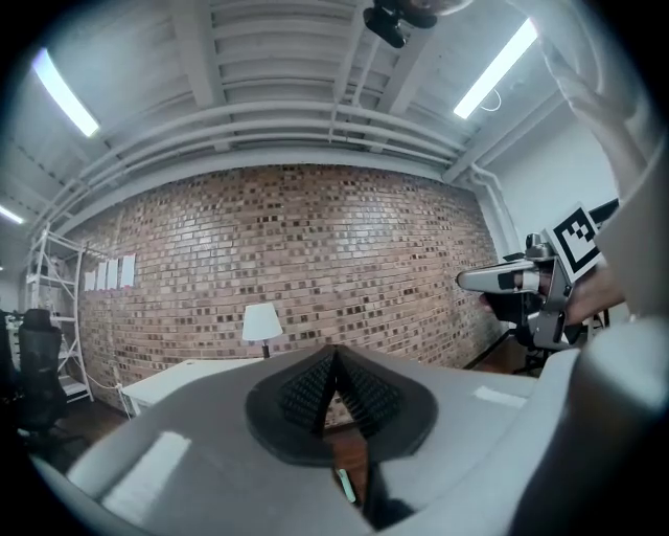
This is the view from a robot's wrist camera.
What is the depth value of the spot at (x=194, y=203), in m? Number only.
1.06
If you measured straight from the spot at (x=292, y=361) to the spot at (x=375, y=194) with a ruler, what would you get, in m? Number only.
1.64
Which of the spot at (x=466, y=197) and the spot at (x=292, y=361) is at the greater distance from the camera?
spot at (x=466, y=197)
